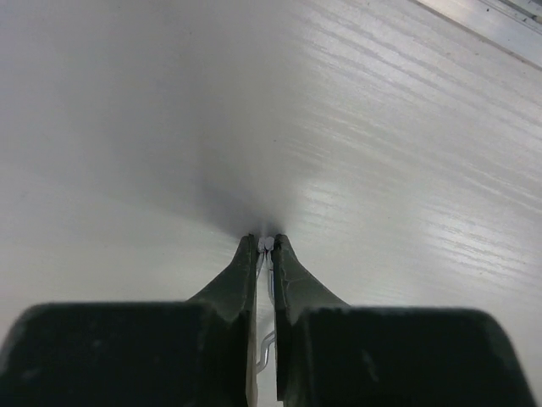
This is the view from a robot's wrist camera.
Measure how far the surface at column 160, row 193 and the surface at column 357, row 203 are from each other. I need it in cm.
8.0 cm
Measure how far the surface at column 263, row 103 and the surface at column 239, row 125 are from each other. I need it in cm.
1.2 cm
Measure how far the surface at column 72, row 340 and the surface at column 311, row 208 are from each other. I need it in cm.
11.2 cm
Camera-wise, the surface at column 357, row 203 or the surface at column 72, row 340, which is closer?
the surface at column 72, row 340
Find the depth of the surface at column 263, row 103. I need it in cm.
11.3 cm
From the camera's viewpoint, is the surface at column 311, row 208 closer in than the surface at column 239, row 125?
nope
